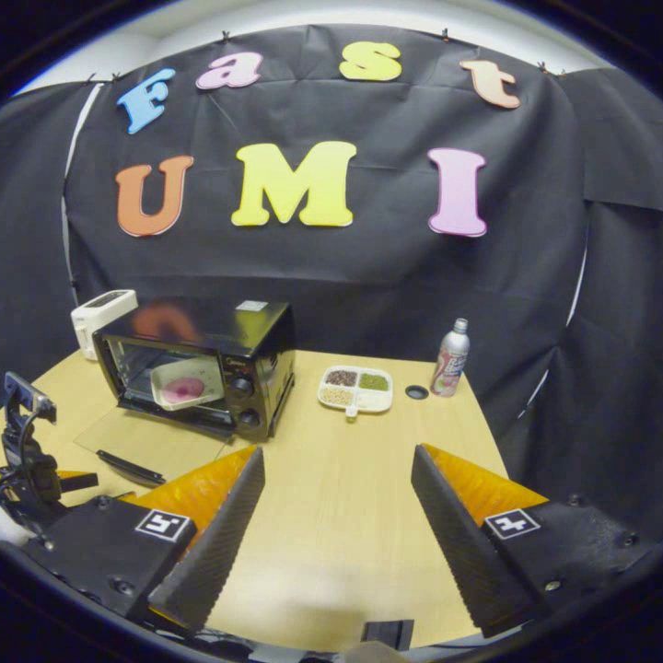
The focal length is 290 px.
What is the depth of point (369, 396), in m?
0.602
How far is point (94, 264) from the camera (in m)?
0.811
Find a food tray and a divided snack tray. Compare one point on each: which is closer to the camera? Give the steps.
Food tray: at (202, 369), depth: about 55.2 cm
Divided snack tray: at (353, 389), depth: about 62.5 cm
Compare the depths: 55.2 < 62.5
Answer: food tray
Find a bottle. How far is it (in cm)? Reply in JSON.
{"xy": [455, 343], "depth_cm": 58.1}
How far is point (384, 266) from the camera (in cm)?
74.7
